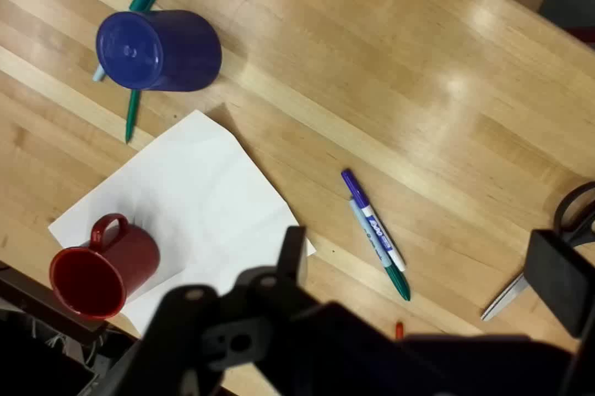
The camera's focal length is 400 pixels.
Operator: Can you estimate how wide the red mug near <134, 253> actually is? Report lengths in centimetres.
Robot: Best guess: 7.4 cm.
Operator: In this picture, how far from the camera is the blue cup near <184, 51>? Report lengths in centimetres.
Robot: Somewhere near 36.1 cm.
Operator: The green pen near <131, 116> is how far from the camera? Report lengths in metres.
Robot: The camera is 0.452 m from the green pen near <131, 116>.
